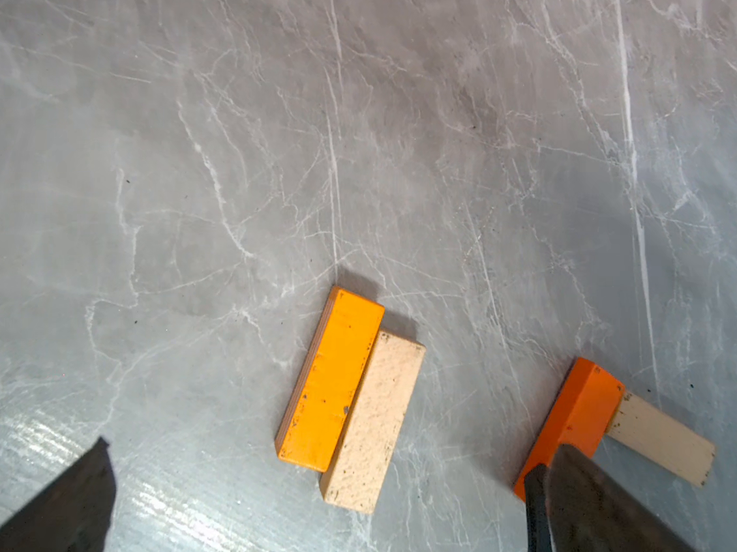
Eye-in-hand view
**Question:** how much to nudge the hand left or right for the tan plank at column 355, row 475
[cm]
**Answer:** About 1.1 centimeters to the right, I think.

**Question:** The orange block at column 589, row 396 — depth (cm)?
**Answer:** Close to 26.7 centimeters.

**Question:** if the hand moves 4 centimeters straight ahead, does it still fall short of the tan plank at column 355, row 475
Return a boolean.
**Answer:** True

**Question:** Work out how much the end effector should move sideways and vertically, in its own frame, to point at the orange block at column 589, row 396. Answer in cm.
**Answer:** It's 15.6 centimeters to the right and 12.1 centimeters down in the gripper's frame.

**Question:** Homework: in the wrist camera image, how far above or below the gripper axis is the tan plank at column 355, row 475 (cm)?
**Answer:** Target offset 13.0 centimeters down.

